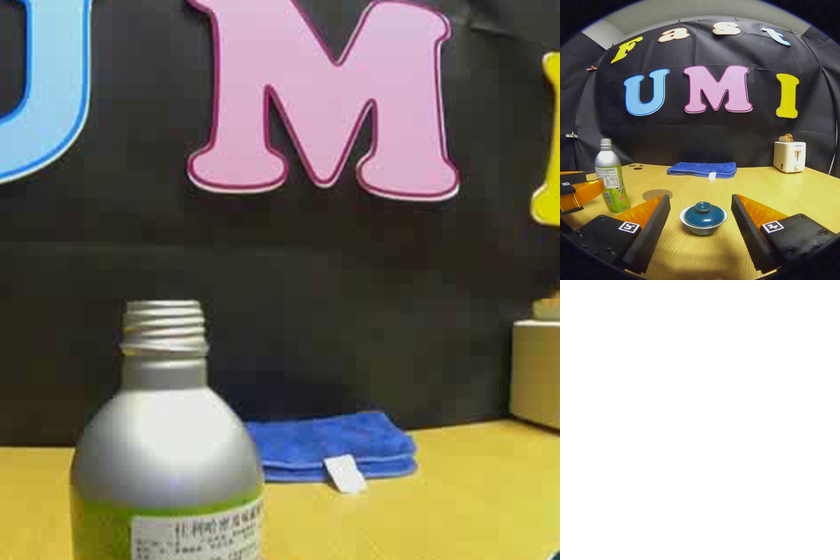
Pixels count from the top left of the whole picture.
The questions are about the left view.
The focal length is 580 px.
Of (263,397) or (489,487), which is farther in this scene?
(263,397)

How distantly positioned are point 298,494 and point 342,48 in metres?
0.59

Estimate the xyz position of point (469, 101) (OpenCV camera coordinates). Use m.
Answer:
(0.276, -0.280, 0.738)

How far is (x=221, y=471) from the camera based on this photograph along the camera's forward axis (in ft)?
0.52

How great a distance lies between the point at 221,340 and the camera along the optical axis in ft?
2.26

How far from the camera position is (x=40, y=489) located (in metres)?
0.51

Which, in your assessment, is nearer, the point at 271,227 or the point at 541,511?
the point at 541,511

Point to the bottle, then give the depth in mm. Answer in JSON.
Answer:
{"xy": [166, 545], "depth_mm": 147}

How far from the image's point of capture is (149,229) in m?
0.64

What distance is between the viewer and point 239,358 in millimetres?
698

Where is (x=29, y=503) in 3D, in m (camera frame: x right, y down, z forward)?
(-0.227, 0.240, 0.460)

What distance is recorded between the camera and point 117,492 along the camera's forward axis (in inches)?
5.88

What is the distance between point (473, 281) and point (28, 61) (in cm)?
66.0

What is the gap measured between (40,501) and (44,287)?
0.917 feet

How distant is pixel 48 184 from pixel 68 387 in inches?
10.94

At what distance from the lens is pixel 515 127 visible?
0.77 metres

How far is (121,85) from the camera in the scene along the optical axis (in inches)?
23.87
